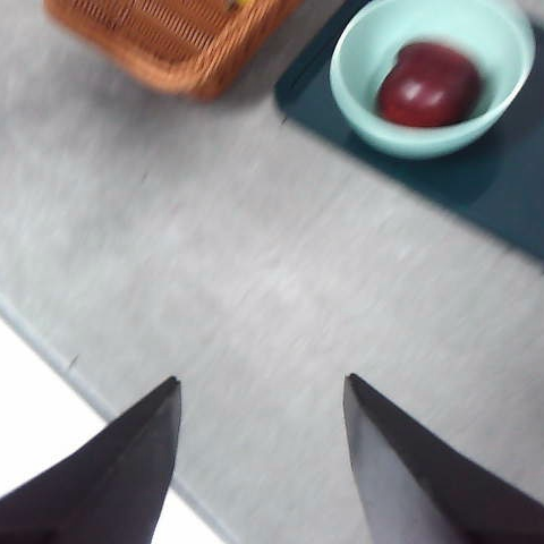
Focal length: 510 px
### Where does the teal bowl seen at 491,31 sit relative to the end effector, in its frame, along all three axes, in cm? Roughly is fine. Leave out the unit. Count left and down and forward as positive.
(-15, -10, 27)

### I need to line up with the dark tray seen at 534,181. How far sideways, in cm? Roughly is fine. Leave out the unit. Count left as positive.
-18

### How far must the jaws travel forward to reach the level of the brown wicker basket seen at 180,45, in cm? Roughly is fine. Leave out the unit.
39

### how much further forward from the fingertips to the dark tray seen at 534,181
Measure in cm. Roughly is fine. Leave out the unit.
23

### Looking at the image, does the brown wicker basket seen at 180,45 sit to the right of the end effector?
no

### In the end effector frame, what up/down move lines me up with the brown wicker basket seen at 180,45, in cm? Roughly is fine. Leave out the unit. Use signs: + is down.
-9

